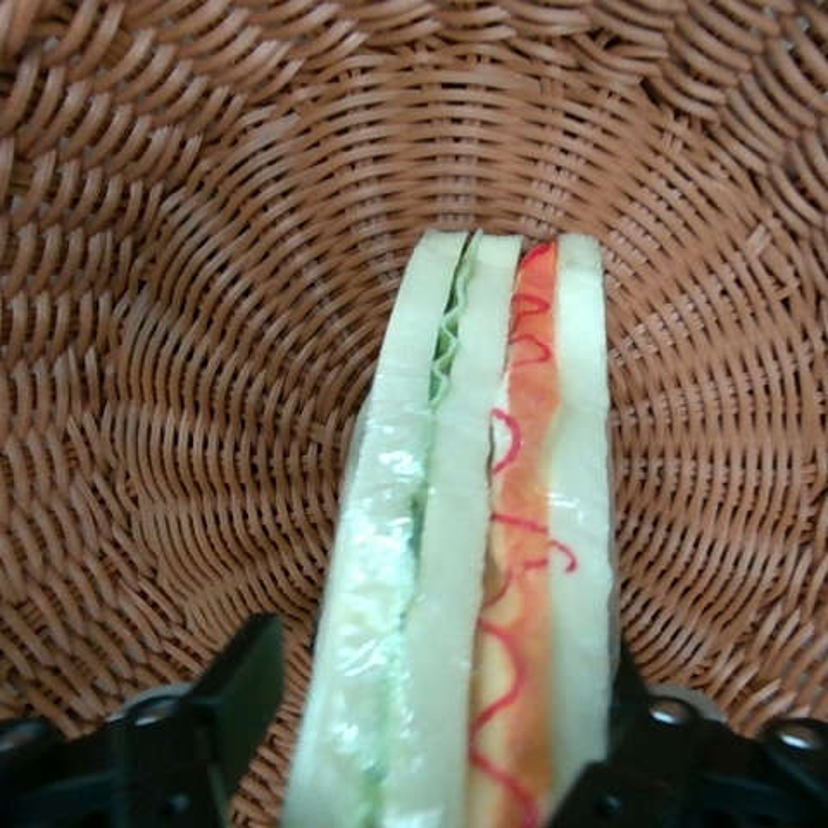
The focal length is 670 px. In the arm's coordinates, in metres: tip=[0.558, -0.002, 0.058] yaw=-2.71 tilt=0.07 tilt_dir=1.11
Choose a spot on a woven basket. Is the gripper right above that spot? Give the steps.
Woven basket: pixel (137, 345)
Going straight down, the gripper lands at: (455, 560)
Offset right in the image ≈ -0.091 m
Offset up in the image ≈ 0.068 m
Image right, in the arm's axes = (cos(yaw), sin(yaw)) = (cos(-2.71), sin(-2.71)) = (-0.908, -0.418)
Image up, in the arm's axes = (-sin(yaw), cos(yaw)) = (0.418, -0.908)
Move = offset right * image right + offset up * image up = -0.091 * (-0.908, -0.418) + 0.068 * (0.418, -0.908) = (0.111, -0.024) m
Goal = tip + move = (0.558, -0.002) + (0.111, -0.024) = (0.669, -0.026) m
Length of the move = sqrt(0.111^2 + (-0.024)^2) = 0.114 m
Lined up (within 0.02 m)? 0.114 >= 0.02, so no
